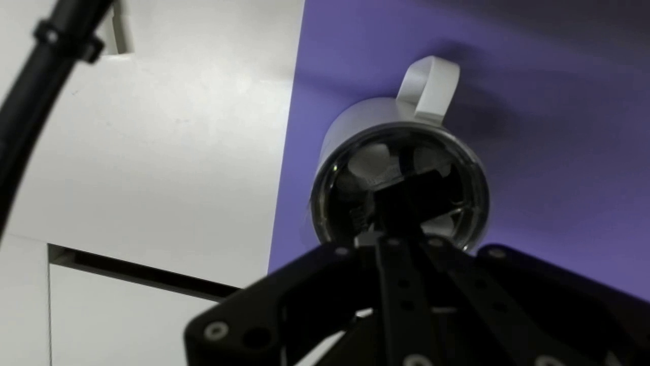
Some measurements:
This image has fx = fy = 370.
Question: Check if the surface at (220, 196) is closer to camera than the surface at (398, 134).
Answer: no

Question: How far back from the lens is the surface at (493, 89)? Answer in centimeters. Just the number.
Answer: 25.0

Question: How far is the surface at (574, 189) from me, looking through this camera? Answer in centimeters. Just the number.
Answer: 27.2

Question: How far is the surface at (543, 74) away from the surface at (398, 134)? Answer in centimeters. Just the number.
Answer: 14.2

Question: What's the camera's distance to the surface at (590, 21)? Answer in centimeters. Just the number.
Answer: 23.3

